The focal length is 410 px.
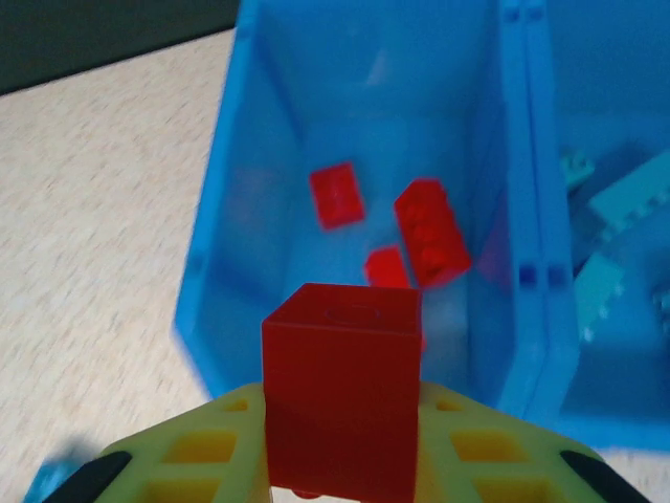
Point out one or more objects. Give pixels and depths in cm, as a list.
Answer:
- square red plastic brick [340,389]: 7.6 cm
- blue translucent plastic two-compartment tray [225,210]: 19.9 cm

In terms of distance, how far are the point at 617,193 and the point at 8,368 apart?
1.440 feet

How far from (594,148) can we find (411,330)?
0.933 ft

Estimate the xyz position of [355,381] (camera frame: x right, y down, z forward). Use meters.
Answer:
(0.003, 0.023, 0.075)

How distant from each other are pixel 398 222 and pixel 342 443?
0.224 meters

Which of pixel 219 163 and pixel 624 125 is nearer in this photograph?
pixel 219 163

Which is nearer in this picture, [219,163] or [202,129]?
[219,163]

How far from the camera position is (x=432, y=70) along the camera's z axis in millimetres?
270

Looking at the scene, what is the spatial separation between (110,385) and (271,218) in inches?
6.68

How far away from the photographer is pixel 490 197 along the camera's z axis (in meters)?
0.212

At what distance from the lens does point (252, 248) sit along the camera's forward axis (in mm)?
234

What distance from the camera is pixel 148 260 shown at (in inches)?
12.53

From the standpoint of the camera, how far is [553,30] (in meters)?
0.231

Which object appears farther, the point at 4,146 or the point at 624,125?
the point at 4,146

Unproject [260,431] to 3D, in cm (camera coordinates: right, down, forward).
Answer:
(-1.3, 3.0, 7.0)

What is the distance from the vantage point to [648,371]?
0.779 ft

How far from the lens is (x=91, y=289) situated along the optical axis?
318 millimetres

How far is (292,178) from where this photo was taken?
11.93 inches
